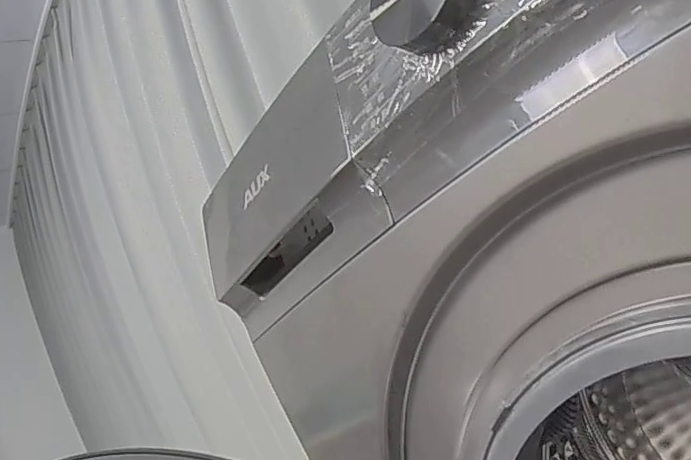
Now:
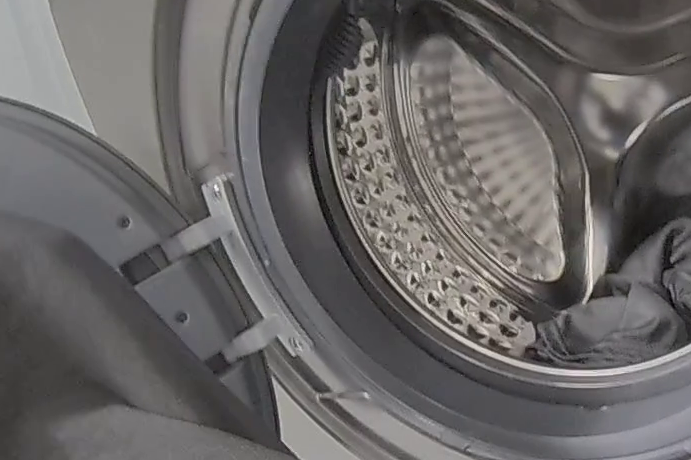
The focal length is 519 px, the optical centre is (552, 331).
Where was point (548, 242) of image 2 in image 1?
out of view
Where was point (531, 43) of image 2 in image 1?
out of view
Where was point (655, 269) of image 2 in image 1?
out of view
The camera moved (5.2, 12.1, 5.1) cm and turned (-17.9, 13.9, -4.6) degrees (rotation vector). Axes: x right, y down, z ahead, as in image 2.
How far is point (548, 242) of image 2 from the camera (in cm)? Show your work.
Match in image 1: out of view, so can't triangulate
Depth by eye: about 57.6 cm
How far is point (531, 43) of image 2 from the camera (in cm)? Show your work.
Match in image 1: out of view, so can't triangulate
Depth by eye: about 45.4 cm
